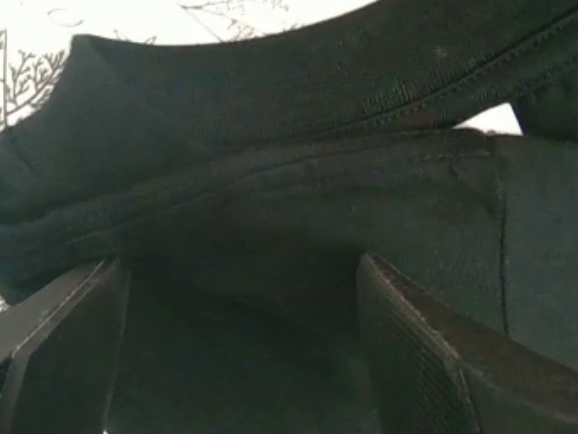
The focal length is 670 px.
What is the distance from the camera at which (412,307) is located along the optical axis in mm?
109

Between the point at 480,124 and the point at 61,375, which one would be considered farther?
the point at 480,124

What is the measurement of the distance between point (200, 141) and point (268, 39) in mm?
27

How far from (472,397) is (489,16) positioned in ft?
0.31

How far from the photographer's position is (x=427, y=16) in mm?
144

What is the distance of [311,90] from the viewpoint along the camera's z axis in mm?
145

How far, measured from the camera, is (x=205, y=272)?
153 millimetres

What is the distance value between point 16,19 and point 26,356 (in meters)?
0.08

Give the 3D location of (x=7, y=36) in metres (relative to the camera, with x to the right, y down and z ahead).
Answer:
(-0.060, -0.039, 0.137)

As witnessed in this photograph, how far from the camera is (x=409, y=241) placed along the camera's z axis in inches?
6.02

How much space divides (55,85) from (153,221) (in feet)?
0.12

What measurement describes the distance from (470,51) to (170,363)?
0.322 feet

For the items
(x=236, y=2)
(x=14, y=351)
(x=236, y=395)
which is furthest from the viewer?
(x=236, y=395)

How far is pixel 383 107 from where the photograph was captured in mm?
147

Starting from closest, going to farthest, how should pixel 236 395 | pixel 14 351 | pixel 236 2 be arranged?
pixel 14 351 < pixel 236 2 < pixel 236 395

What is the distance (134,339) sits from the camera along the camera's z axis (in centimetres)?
15.5

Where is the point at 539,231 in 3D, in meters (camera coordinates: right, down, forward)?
(0.058, 0.003, 0.158)

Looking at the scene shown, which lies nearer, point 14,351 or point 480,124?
point 14,351

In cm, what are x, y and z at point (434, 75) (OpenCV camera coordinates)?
(3.2, -3.1, 14.6)

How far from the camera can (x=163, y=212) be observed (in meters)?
0.15

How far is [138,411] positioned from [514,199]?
0.331 ft

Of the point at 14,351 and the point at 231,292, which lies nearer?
the point at 14,351

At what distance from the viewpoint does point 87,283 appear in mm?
120
